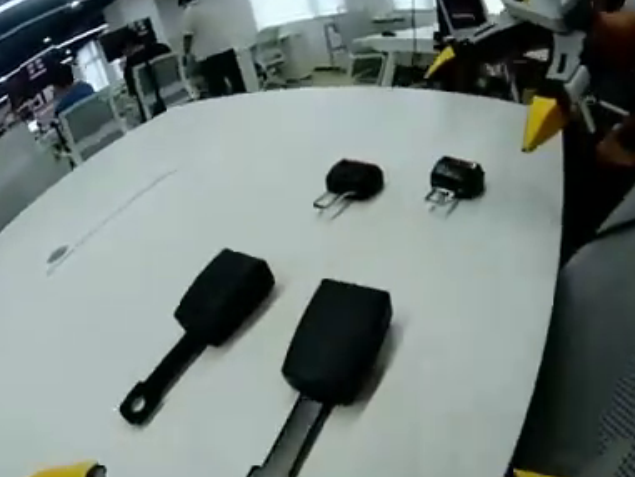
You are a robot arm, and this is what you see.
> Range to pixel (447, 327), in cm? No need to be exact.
The depth is 23 cm.
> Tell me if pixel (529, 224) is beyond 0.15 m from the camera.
Yes
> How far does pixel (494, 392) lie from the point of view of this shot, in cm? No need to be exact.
It's about 19 cm away.
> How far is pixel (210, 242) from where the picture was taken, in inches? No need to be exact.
Depth: 15 in.
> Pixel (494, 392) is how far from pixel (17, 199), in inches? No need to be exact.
Estimated: 50 in.
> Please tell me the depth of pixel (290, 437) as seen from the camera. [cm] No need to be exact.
Its depth is about 18 cm.
